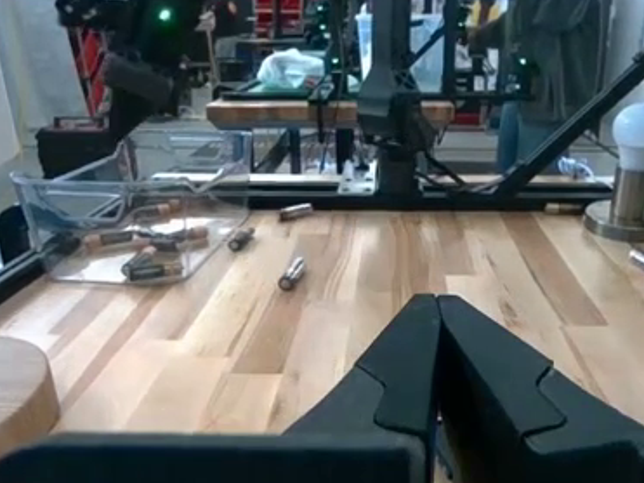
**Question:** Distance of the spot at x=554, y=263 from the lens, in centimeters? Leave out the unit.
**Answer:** 58.1

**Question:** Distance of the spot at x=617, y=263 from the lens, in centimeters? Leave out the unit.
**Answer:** 57.2

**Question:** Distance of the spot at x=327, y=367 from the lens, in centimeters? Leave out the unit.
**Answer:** 43.0

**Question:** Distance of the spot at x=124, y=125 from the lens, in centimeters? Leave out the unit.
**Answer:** 54.8

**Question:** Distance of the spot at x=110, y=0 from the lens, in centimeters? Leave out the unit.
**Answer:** 50.2

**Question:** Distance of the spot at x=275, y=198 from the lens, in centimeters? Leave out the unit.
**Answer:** 79.3

